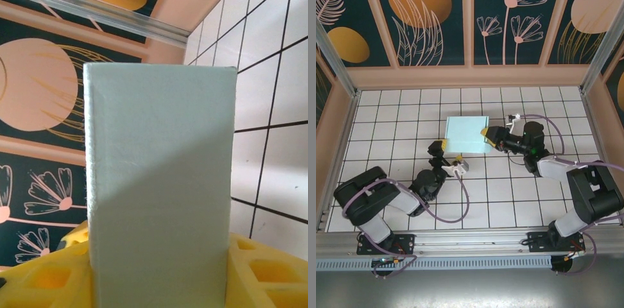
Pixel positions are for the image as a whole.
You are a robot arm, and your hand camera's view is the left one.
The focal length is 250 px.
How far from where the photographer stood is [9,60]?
67.9cm

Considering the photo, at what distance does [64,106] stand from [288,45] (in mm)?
580

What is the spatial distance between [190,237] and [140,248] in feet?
0.05

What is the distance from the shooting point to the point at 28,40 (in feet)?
2.26

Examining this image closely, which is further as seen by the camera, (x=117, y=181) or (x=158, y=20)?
(x=158, y=20)

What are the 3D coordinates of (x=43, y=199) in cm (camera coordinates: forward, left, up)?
(70.4, 30.7, -12.6)

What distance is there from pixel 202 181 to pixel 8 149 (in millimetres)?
732

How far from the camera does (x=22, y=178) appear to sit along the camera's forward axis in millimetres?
689

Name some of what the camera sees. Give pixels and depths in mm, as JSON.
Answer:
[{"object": "paper box", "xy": [160, 167], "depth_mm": 70}]

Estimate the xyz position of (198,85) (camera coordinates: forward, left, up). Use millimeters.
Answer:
(68, -12, 19)

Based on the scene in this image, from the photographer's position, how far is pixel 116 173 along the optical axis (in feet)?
0.23

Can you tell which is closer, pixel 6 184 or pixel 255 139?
pixel 255 139

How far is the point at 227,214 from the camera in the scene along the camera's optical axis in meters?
0.07

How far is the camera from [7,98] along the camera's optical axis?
2.224 feet

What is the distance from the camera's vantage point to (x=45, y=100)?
702 millimetres

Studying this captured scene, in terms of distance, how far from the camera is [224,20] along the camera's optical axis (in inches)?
19.83

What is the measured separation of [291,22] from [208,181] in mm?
335

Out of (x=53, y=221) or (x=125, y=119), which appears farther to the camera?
(x=53, y=221)
